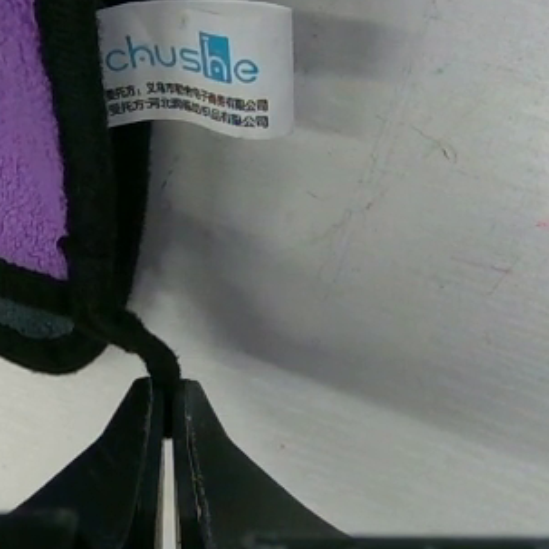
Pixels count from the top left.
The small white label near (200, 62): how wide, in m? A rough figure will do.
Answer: 0.02 meters
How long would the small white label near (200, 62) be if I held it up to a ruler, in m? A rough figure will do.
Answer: 0.03 meters
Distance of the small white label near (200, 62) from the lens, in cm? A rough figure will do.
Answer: 12 centimeters
